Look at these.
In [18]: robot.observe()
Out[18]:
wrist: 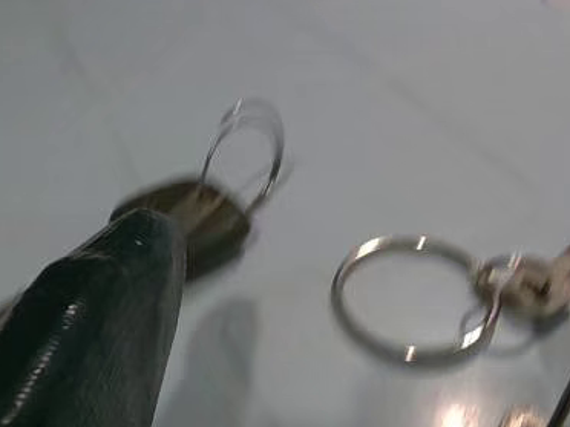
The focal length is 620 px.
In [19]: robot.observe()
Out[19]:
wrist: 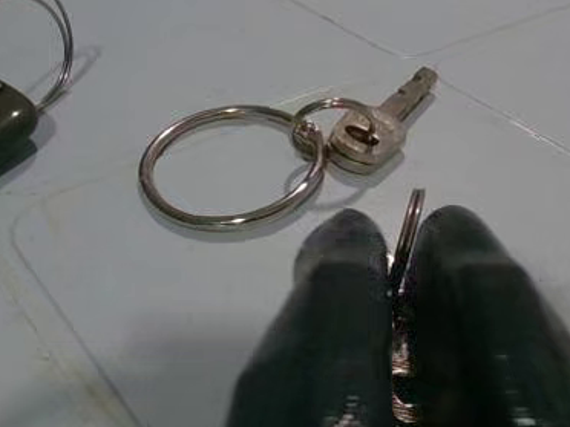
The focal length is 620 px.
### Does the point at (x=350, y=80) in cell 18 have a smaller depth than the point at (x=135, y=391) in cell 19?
No.

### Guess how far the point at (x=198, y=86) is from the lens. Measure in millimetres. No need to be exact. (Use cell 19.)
177

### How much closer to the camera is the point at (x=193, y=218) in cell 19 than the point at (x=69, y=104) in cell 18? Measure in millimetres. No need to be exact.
117

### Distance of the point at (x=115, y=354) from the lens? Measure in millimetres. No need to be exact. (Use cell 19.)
118

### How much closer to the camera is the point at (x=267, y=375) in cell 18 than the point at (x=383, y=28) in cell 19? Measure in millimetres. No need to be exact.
54

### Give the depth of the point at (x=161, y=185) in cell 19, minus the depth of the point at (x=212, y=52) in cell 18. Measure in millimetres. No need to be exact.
-147

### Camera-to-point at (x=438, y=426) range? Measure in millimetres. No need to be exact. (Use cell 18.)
133

